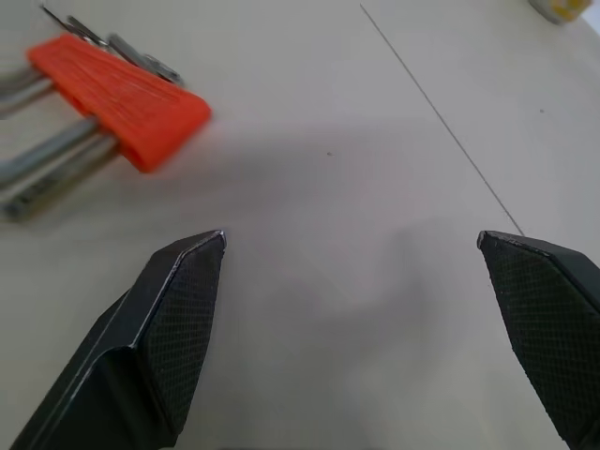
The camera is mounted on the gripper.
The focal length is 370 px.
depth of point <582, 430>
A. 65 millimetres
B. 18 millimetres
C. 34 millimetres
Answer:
A. 65 millimetres
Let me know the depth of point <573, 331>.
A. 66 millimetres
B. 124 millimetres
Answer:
A. 66 millimetres
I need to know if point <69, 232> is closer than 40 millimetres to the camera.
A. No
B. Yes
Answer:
A. No
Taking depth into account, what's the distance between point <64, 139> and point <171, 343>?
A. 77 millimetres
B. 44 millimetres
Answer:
A. 77 millimetres
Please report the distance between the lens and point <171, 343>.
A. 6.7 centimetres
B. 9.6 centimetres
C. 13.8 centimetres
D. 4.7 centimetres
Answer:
A. 6.7 centimetres
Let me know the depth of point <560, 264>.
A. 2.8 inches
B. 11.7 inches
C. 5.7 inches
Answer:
A. 2.8 inches
